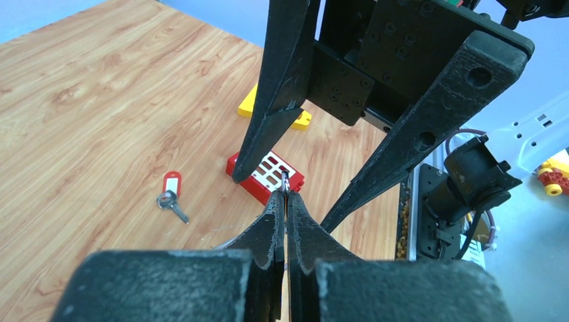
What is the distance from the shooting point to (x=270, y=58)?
0.142m

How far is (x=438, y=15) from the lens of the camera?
0.110 metres

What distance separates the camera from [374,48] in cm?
13.7

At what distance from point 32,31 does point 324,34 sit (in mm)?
604

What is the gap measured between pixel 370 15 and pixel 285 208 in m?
0.104

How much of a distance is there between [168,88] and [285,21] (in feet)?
1.444

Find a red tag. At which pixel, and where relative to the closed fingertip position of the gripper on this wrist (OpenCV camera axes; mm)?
[172,182], offset (-159, 8, 247)

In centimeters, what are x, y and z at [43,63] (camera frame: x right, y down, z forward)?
(-40.0, -16.3, 46.7)

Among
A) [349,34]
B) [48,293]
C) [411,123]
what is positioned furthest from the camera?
[48,293]

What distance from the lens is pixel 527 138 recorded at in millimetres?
359

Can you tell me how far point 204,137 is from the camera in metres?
0.463

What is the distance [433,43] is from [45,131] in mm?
479

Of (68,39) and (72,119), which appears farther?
(68,39)

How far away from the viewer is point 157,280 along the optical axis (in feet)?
0.104

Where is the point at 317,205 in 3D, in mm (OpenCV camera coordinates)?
(43, 64, 442)

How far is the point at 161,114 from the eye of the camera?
18.45 inches

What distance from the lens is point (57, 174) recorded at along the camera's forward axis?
14.22 inches

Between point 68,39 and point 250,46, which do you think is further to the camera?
point 250,46
